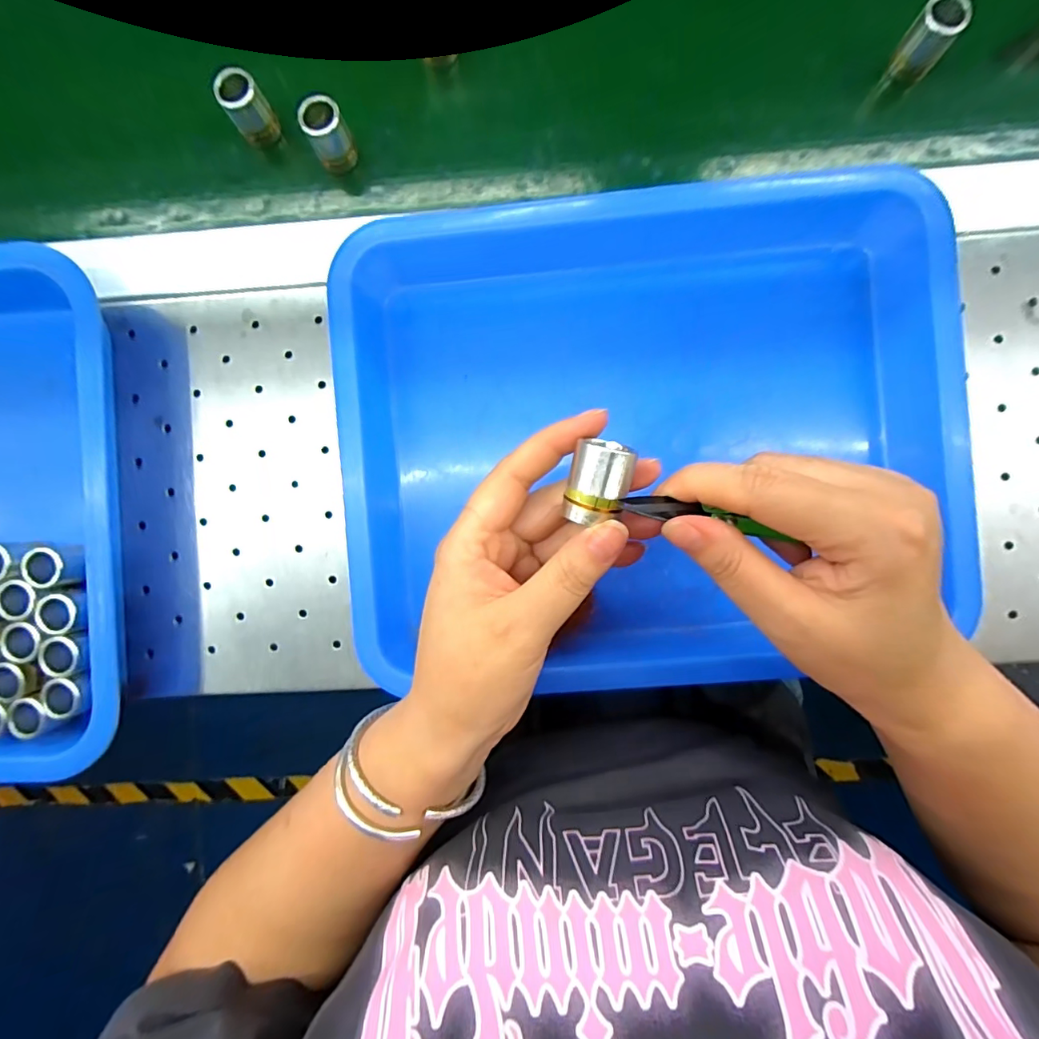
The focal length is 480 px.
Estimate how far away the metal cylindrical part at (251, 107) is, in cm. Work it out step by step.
Edge pixels: (221, 69), (272, 147)
True size: about 5.6 cm
Size in pixels = sqrt((272 - 221)^2 + (147 - 69)^2) = 93 px
Distance from the camera = focal length * true size / size in pixels = 480 * 5.6 / 93 = 28.9 cm
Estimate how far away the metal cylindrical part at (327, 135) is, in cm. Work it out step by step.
Edge pixels: (309, 95), (345, 175)
True size: about 5.1 cm
Size in pixels = sqrt((345 - 309)^2 + (175 - 95)^2) = 88 px
Distance from the camera = focal length * true size / size in pixels = 480 * 5.1 / 88 = 27.8 cm
